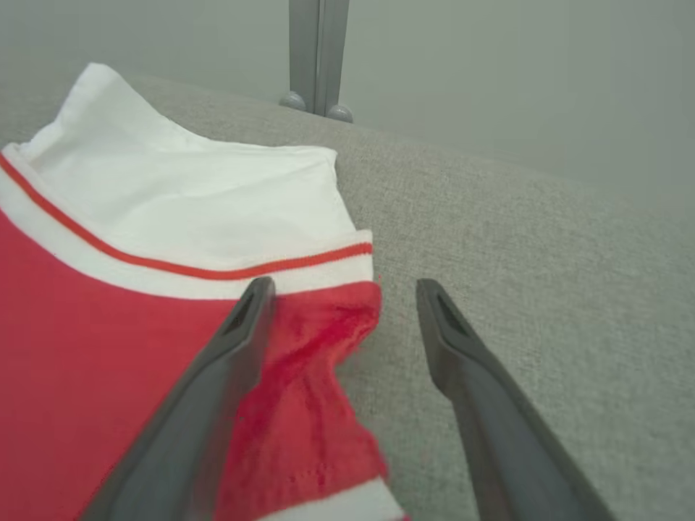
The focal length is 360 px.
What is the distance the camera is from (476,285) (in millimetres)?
150

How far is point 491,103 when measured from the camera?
1.520 feet

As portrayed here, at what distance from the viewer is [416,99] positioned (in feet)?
1.581

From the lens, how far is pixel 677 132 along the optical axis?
430 millimetres

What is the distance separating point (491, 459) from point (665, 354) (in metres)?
0.125

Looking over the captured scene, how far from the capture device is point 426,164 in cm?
22.4

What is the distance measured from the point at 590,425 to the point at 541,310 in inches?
1.74

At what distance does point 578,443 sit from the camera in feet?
0.366

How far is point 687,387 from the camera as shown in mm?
131

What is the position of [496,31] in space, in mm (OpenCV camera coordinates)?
(170, -262, 409)

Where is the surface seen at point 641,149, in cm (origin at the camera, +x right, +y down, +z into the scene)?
(36.8, -13.9, 45.3)

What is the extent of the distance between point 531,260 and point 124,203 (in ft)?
0.583

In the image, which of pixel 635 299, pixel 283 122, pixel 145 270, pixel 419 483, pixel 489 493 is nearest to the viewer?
pixel 489 493

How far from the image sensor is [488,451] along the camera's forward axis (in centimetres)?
6.4

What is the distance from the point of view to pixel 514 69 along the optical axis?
1.411 feet

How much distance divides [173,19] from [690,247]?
0.610m

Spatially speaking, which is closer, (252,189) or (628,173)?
(252,189)

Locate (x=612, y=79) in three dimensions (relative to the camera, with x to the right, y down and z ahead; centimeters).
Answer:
(30.4, -20.8, 41.2)

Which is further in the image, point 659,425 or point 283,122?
point 283,122

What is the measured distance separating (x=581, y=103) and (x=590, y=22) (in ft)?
0.287

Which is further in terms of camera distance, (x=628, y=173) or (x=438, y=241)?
(x=628, y=173)

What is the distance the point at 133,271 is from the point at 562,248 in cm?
18.8

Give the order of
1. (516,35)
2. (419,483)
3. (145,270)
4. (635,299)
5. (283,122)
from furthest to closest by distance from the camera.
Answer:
(516,35) > (283,122) > (635,299) > (145,270) > (419,483)
